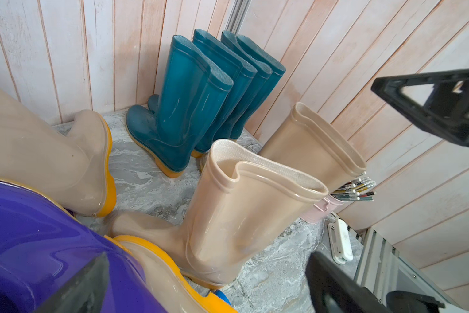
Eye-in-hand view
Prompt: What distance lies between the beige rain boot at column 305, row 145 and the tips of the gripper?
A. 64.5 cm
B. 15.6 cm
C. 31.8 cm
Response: C.

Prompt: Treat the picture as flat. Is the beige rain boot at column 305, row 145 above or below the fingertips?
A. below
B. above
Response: B.

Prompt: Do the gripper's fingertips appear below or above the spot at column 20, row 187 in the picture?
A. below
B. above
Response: A.

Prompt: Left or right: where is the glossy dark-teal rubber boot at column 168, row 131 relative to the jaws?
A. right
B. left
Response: B.

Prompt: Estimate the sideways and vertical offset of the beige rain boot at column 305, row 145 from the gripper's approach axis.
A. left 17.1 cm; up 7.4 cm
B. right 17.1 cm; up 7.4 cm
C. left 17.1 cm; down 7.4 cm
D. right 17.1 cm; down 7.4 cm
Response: D.

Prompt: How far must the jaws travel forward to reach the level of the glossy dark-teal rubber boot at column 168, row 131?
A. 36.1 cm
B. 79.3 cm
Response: A.

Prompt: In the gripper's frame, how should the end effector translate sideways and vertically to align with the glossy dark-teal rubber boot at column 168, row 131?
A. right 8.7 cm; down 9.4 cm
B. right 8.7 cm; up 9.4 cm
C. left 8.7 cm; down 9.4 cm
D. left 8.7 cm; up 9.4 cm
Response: C.

